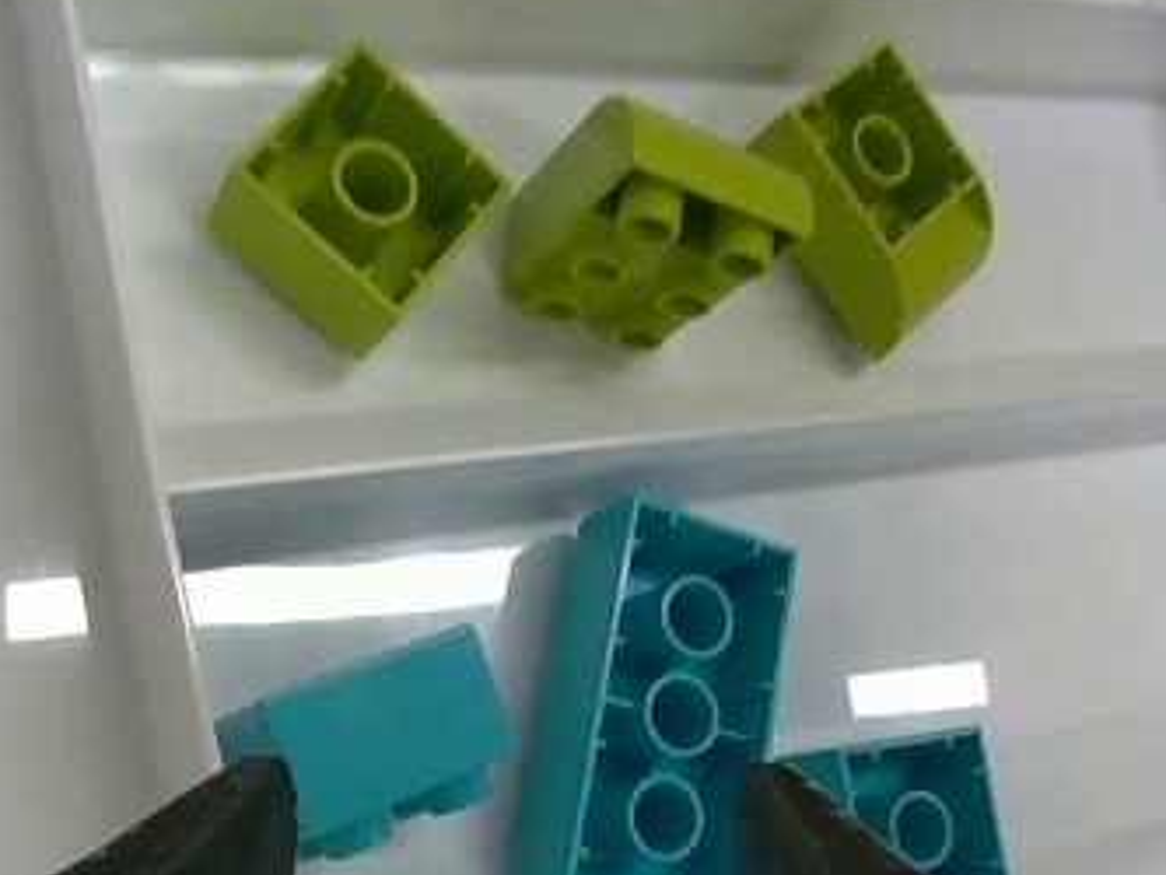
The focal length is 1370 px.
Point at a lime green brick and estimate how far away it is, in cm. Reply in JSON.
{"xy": [362, 194], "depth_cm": 20.9}
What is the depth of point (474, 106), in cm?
23.8
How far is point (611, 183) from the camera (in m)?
0.199
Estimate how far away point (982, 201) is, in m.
0.257
